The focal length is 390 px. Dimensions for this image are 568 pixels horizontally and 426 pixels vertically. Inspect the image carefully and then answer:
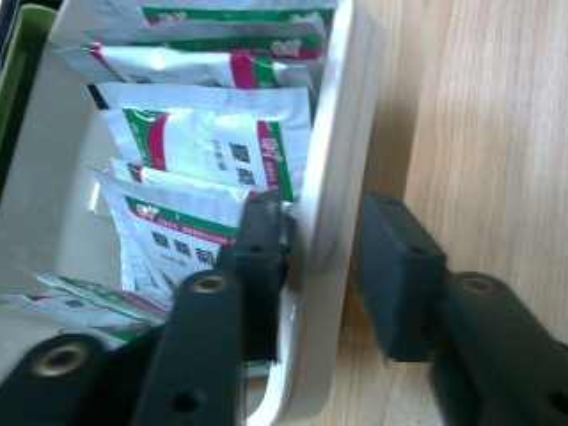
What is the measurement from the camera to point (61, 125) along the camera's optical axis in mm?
195

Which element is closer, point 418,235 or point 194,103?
point 418,235

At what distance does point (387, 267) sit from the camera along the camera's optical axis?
7.9 centimetres

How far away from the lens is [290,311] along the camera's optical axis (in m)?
0.091

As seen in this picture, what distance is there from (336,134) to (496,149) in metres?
0.064

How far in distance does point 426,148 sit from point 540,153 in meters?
0.039

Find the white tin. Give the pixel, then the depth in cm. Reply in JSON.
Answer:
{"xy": [327, 220], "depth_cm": 9.2}

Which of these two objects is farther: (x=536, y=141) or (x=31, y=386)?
(x=536, y=141)

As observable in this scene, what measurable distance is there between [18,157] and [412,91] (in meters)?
0.181

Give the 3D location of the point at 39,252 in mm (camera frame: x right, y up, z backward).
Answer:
(-121, -20, -190)

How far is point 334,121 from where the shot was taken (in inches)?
3.61

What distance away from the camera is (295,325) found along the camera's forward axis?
0.090 meters

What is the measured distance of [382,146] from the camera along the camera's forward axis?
0.531 ft

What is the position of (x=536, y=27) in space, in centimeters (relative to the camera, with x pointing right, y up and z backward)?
(8.1, 5.9, -12.1)

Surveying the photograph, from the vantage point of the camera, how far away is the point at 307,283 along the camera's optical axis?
91 millimetres

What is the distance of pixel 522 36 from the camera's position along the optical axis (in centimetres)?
12.4

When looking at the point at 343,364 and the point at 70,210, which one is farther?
the point at 70,210

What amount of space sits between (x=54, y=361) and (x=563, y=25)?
0.504ft
